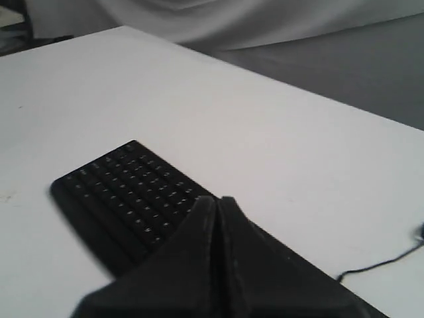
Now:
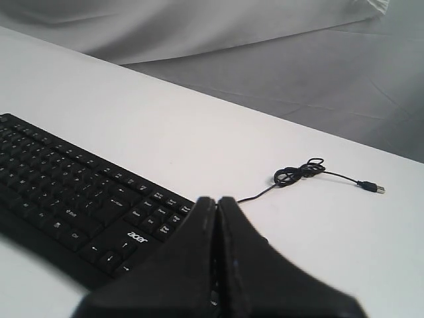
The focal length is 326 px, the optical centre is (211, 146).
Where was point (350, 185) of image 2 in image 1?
out of view
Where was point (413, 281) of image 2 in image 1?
out of view
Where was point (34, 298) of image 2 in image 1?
out of view
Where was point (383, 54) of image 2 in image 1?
out of view
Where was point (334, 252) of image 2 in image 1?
out of view
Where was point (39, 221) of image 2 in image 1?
hidden
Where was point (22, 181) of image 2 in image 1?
[150, 230]
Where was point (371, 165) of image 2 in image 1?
out of view
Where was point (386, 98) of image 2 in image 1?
out of view
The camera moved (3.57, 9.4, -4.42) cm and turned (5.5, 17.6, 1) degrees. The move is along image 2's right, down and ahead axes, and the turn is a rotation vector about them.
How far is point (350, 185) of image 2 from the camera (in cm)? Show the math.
Same point in image 1: out of view, so can't triangulate
Depth by eye ≈ 50.9 cm
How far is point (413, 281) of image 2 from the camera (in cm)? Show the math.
Same point in image 1: out of view, so can't triangulate
Depth by eye ≈ 36.1 cm
